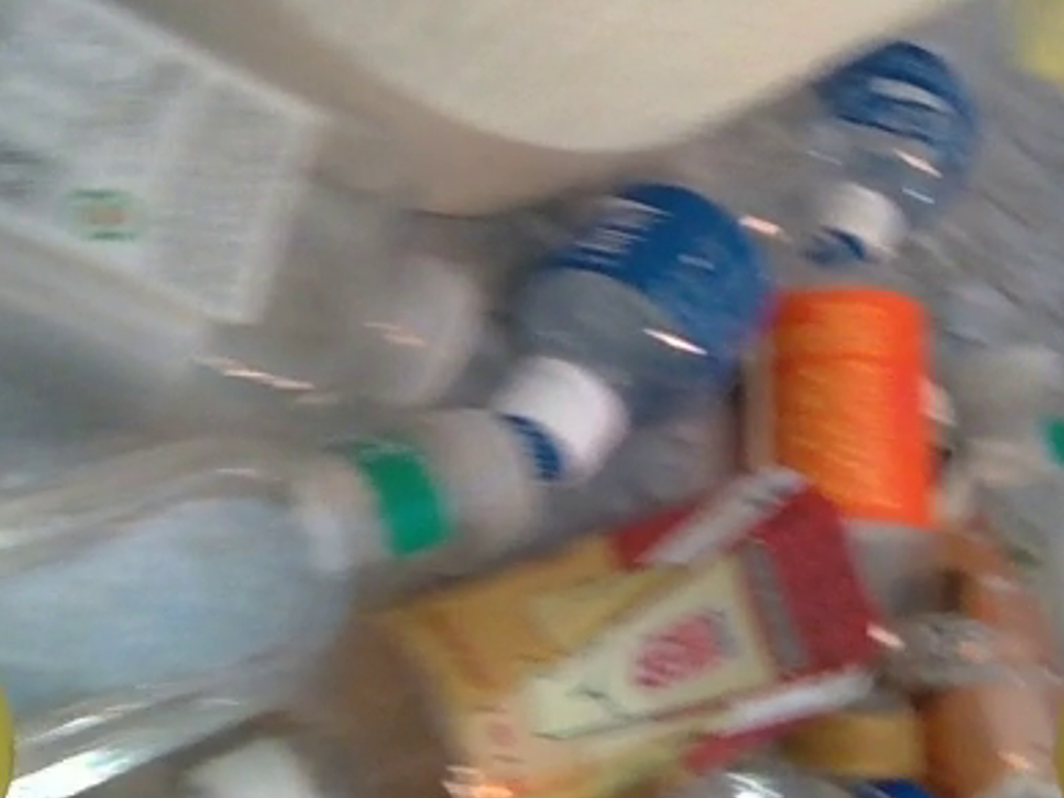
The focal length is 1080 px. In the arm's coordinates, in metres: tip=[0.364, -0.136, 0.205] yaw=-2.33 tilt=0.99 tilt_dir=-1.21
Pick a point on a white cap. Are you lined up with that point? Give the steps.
White cap: at (256, 793)
Going straight down, the gripper lands at: (82, 748)
Gap right in the picture ≈ 0.030 m
Gap up in the picture ≈ -0.009 m
Picture right, in the arm's axes = (cos(yaw), sin(yaw)) = (cos(-2.33), sin(-2.33)) = (-0.688, -0.725)
Picture up, in the arm's axes = (-sin(yaw), cos(yaw)) = (0.725, -0.688)
Move = gap right × picture right + gap up × picture up = 0.030 × (-0.688, -0.725) + (-0.009) × (0.725, -0.688) = (-0.027, -0.016) m
New position = tip + move = (0.364, -0.136) + (-0.027, -0.016) = (0.337, -0.152) m
Length of the move = √((-0.027)² + (-0.016)²) = 0.031 m
Lined up (within 0.02 m)? 0.031 ≥ 0.02, so no
